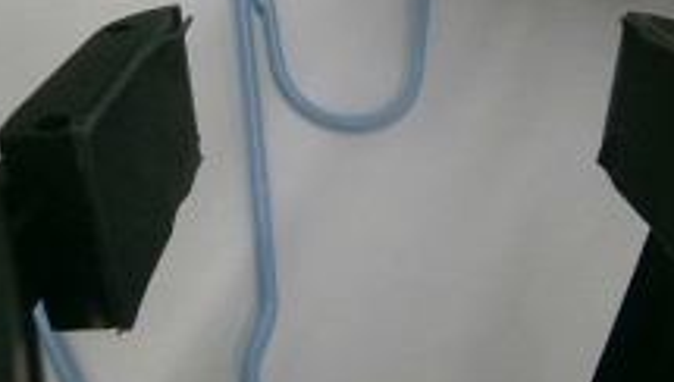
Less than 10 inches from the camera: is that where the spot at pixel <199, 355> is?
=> Yes.
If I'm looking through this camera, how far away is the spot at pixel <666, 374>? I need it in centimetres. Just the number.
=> 21.5
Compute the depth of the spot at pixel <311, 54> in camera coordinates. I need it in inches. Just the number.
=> 8.3
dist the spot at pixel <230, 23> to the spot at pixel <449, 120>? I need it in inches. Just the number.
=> 3.0
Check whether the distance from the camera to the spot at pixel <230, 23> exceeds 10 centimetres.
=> Yes.
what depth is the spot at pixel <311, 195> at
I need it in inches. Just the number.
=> 7.8
